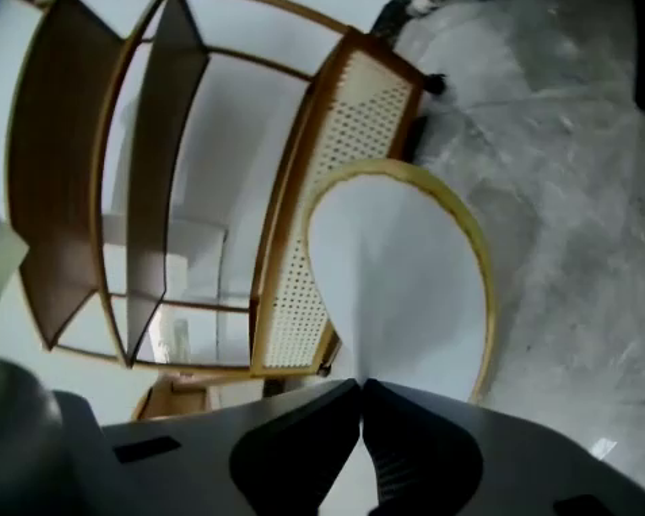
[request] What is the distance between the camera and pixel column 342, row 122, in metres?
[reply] 0.269 metres
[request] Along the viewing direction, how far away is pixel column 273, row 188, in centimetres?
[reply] 55.9 centimetres
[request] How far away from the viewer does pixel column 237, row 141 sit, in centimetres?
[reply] 50.7 centimetres
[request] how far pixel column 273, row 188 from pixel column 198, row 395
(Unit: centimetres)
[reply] 69.6 centimetres
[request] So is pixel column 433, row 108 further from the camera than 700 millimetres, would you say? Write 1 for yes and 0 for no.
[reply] 0
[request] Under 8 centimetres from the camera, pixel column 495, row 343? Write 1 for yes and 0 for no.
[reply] 0
